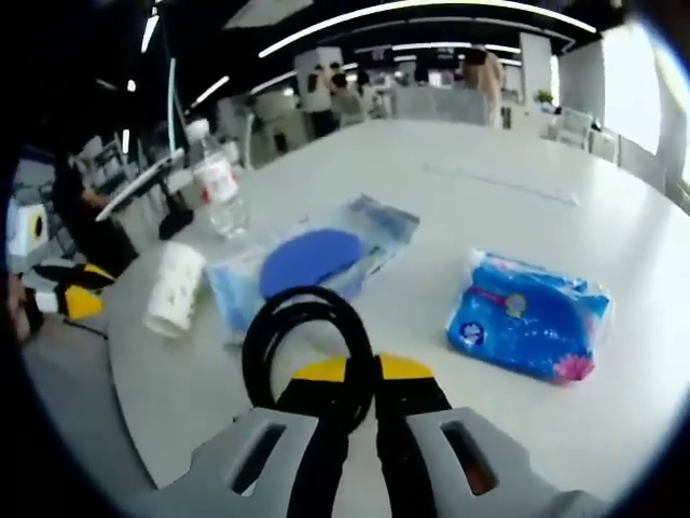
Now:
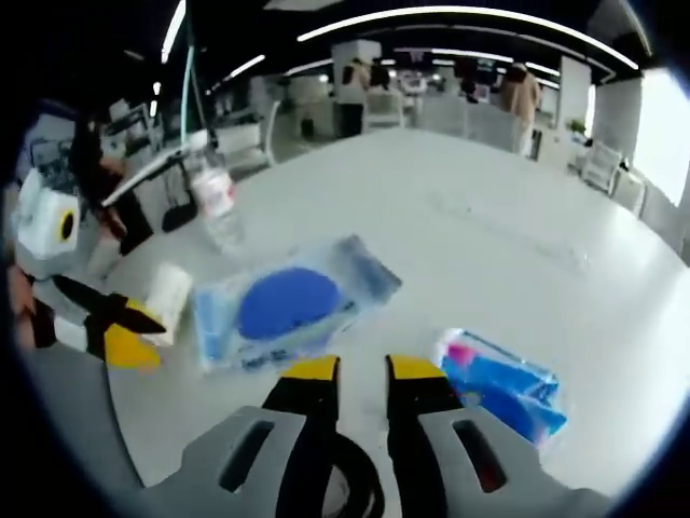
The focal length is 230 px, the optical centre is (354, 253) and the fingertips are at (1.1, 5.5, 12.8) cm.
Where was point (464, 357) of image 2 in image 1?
[496, 268]
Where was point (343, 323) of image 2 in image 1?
[373, 264]
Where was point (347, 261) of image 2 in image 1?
[362, 216]
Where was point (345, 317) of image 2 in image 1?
[374, 259]
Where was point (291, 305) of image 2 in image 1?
[315, 262]
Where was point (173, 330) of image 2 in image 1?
[186, 314]
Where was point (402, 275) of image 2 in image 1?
[417, 215]
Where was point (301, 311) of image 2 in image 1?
[326, 264]
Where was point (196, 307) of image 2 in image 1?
[213, 281]
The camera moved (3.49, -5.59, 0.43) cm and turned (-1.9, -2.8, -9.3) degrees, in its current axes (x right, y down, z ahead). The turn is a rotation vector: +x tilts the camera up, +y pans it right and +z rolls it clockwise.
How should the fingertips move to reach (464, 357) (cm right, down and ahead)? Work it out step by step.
Match in image 1: (496, 268)
Lens distortion: too large to triangulate
Depth by eye ≈ 14.8 cm
Right of the camera ≈ 8.4 cm
Down from the camera ≈ 7.9 cm
From the fingertips = (right, down, depth) − fingertips = (8.4, 7.9, 14.8) − (1.1, 5.5, 12.8) = (7.3, 2.4, 2.0) cm
Would closing now pinch that exact spot? no
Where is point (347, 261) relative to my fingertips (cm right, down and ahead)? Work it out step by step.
Match in image 1: (362, 216)
Lens distortion: small
With the camera's turn undone = (362, 216) rotated by (1.9, 2.8, 9.3) degrees = (380, 211)
Shift in y = 211 − 261 = -50 px
Pixels from centre = 211 − 253 = -42 px
Depth = (focal length × move down − pixels from centre × move ahead) ÷ shift = (230 × (-5.59) − (-42) × 0.43) ÷ (-50) = (-1285.7 − (-18.06)) ÷ (-50) = -1267.64 ÷ (-50) = 25.4 cm
Right of the camera = (x − centre x) × depth ÷ focal length = (347 − 354) × 25.4 ÷ 230 = -0.8 cm
Down from the camera = (y − centre y) × depth ÷ focal length = (261 − 253) × 25.4 ÷ 230 = 0.9 cm
From the fingertips = (right, down, depth) − fingertips = (-0.8, 0.9, 25.4) − (1.1, 5.5, 12.8) = (-1.9, -4.6, 12.6) cm
Would closing now pinch that exact spot? no
